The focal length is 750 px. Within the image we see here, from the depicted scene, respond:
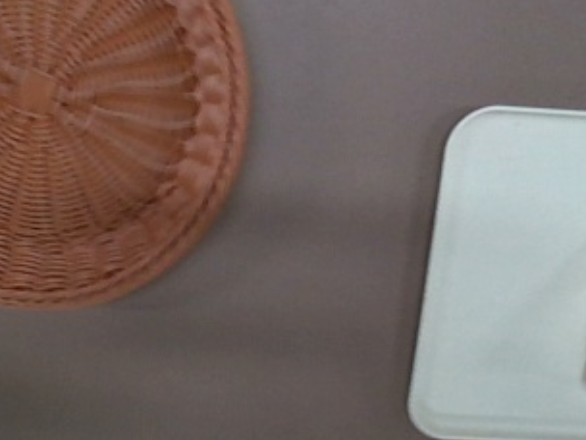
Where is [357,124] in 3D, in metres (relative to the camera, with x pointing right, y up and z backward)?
(0.045, 0.068, -0.556)

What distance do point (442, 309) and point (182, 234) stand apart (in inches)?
8.57

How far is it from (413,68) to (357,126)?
2.17 inches

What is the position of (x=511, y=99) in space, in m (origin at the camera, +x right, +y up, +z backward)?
(0.155, 0.085, -0.559)

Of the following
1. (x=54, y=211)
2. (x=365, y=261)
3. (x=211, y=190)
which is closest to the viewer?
(x=211, y=190)

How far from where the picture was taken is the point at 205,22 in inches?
19.21

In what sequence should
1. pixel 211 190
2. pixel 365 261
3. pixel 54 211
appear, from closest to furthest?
pixel 211 190 → pixel 54 211 → pixel 365 261

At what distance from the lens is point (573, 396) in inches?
24.31

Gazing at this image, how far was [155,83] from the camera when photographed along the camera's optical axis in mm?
525

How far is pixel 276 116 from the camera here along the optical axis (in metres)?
0.550

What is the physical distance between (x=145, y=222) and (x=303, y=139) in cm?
13.0

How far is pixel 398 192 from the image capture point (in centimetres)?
56.9

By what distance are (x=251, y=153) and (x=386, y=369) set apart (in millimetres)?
205

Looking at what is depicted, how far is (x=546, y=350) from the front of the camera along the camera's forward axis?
1.988 feet

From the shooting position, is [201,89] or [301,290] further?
[301,290]

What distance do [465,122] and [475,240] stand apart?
8.9 centimetres

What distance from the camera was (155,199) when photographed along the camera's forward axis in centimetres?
53.9

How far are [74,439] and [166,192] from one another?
0.233 m

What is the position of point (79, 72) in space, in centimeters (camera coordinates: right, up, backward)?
(-14.9, 10.3, -51.9)

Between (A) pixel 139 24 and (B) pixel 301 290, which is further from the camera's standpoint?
(B) pixel 301 290

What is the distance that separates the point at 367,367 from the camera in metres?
0.602

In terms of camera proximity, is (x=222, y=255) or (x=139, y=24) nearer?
(x=139, y=24)

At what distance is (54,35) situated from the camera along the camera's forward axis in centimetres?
51.1
